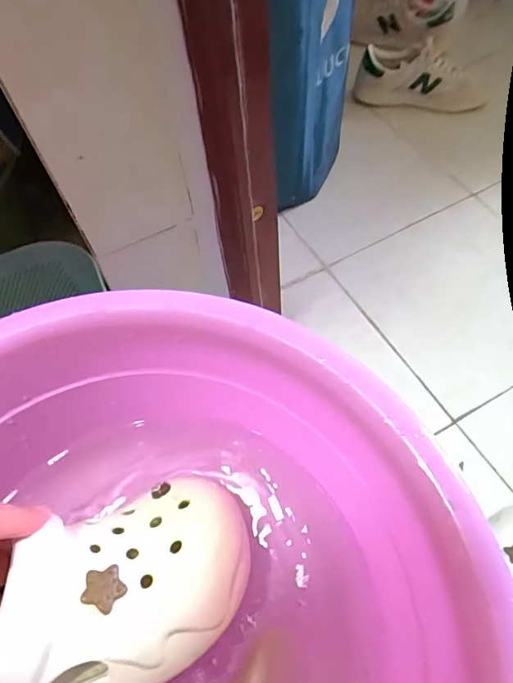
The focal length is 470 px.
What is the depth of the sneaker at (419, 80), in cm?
93.5
